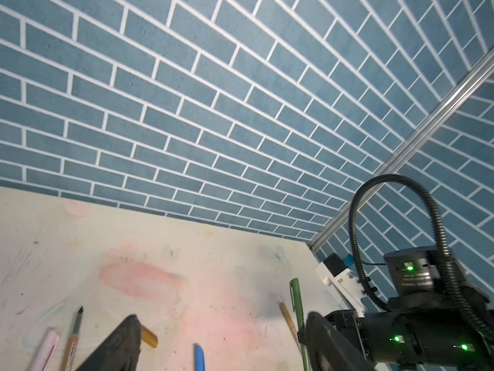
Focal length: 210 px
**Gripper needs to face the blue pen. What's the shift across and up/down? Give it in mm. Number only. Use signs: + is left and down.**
[+36, +303]

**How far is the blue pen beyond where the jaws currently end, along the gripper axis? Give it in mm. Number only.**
157

